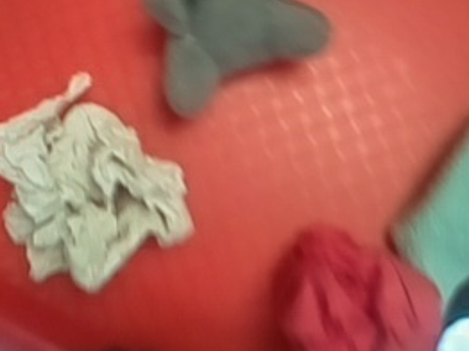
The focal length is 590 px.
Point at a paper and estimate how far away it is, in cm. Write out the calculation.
Location: (86, 192)
Edges: (37, 107), (128, 261)
Size in the image = √((128 − 37)² + (261 − 107)²) = 179 px
Physical size ≈ 6.1 cm
Distance = focal length × physical size / size in the image = 590 × 6.1 / 179 = 20.1 cm
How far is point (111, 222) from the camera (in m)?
0.197
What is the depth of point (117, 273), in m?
0.207
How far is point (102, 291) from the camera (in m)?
0.207
